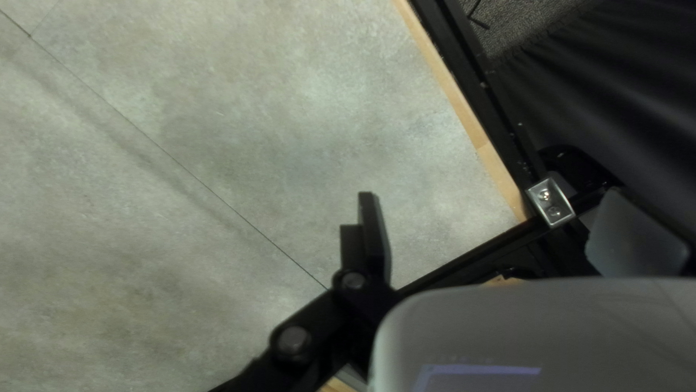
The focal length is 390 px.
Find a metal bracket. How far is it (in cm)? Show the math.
Pixel: (545, 192)
Opposite edges: (537, 182), (564, 223)
Span in pixels = √((564 - 537)² + (223 - 182)²) = 49 px
Physical span ≈ 3.4 cm
Distance = focal length × physical span / span in pixels = 390 × 3.4 / 49 = 27.1 cm
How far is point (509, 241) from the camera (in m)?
0.297
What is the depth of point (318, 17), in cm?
21.2
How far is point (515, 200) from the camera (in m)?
0.290
